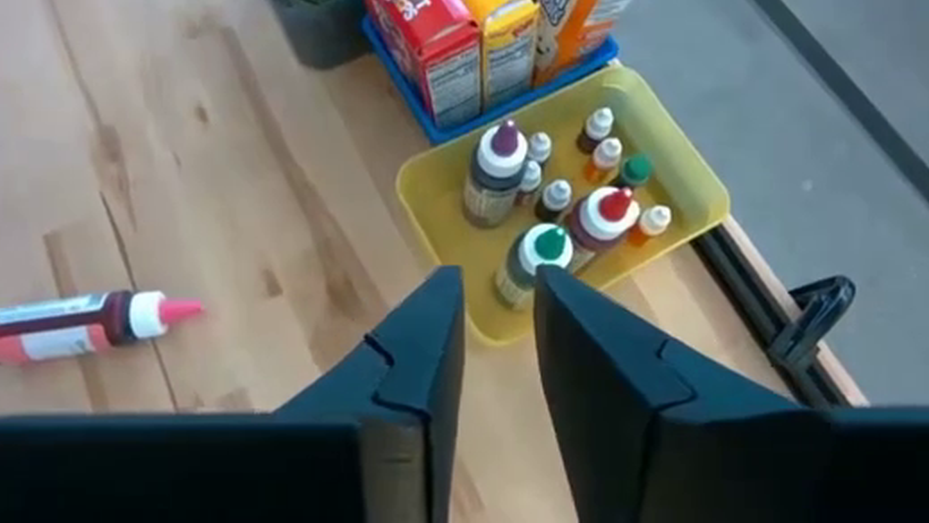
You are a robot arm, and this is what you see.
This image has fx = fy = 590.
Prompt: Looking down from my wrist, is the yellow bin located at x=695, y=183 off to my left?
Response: no

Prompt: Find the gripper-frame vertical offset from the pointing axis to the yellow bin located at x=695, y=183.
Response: In the end effector's frame, the vertical correction needed to align with the yellow bin located at x=695, y=183 is 7.0 cm down.

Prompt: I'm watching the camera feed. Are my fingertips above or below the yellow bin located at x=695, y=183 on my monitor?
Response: In the frame, the fingertips are below the yellow bin located at x=695, y=183.

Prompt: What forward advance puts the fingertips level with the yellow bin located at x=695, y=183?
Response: In the gripper's forward direction, the gap from the tips to the yellow bin located at x=695, y=183 measures 27.0 cm.

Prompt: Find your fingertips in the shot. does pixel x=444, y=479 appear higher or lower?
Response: Pixel x=444, y=479 is lower in the shot.

